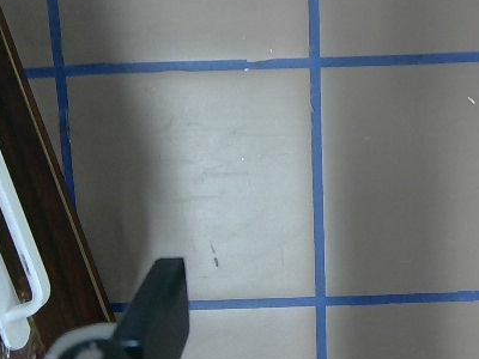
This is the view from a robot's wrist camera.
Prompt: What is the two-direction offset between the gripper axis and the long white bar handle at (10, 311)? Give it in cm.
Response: 22.0 cm to the left, 12.4 cm down

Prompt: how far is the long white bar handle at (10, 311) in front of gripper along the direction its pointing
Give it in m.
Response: 0.190 m

